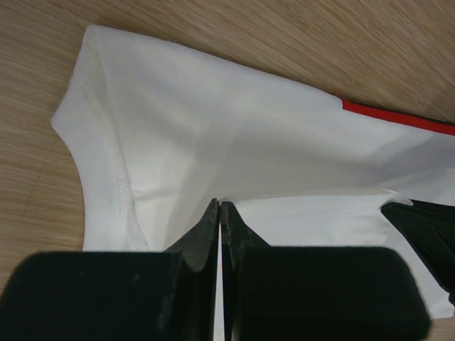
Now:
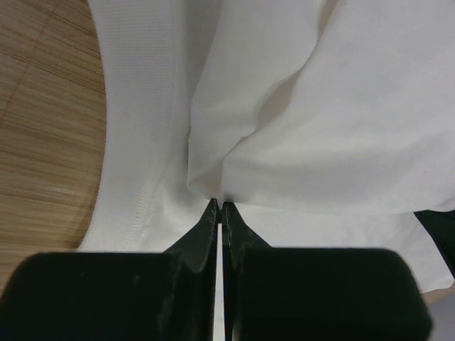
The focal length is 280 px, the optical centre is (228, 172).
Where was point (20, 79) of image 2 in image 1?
[37, 180]
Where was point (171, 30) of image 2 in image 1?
[110, 148]
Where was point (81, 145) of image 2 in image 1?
[71, 210]
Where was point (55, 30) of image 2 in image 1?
[53, 156]
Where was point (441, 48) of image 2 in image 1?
[288, 131]
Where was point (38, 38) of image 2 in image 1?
[45, 161]
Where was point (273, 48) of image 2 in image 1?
[171, 148]
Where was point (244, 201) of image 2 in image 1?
hidden
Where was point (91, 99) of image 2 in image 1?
[74, 185]
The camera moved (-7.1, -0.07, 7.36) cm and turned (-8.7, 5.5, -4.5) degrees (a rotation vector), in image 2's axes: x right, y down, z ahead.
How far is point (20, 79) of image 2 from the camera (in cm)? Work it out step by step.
In image 1: (37, 180)
Lens distortion: small
Corrected for the turn = (37, 180) rotated by (8.7, -5.5, 4.5) degrees = (-6, 119)
Disparity in y = 119 − 79 = 40 px
Pixels from centre = 119 − 172 = -53 px
Depth = (focal length × move down − pixels from centre × move ahead) / disparity = (280 × (-0.07) − (-53) × 7.36) / 40 = (-19.6 − (-390.08)) / 40 = 370.48 / 40 = 9.3 cm
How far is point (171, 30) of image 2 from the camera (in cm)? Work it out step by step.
In image 1: (110, 148)
Lens distortion: small
Corrected for the turn = (110, 148) rotated by (8.7, -5.5, 4.5) degrees = (77, 91)
Disparity in x = 77 − 171 = -94 px
Pixels from centre = 77 − 228 = -151 px
Depth = (focal length × move right − pixels from centre × move ahead) / disparity = (280 × (-7.1) − (-151) × 7.36) / (-94) = (-1988 − (-1111.36)) / (-94) = -876.64 / (-94) = 9.3 cm
